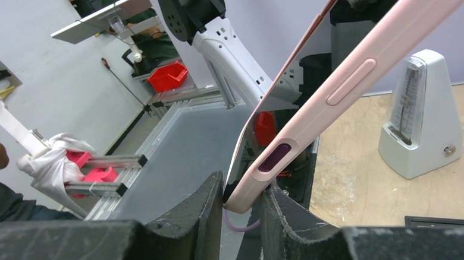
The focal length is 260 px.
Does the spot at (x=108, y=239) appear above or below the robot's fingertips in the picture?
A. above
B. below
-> B
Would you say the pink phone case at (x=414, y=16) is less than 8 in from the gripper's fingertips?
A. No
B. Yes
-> B
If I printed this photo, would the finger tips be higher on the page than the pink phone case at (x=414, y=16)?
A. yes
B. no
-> B
